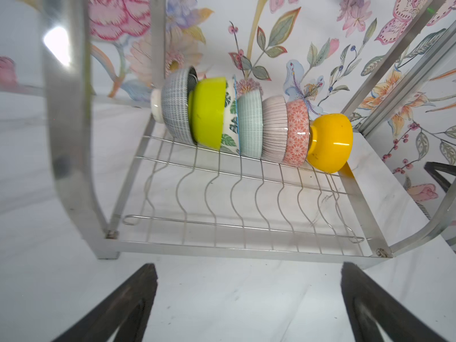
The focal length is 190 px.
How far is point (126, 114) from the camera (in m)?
0.36
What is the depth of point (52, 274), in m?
0.20
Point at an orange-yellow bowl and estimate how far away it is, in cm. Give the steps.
Pixel: (329, 142)
Edge pixels: (329, 114), (330, 173)
Apparent span = √((330 - 329)² + (173 - 114)²) = 59 px
True span ≈ 10.4 cm
Distance = focal length · true span / apparent span = 190 · 10.4 / 59 = 33.5 cm
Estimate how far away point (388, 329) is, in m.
0.07
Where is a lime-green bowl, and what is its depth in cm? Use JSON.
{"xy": [208, 113], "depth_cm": 26.5}
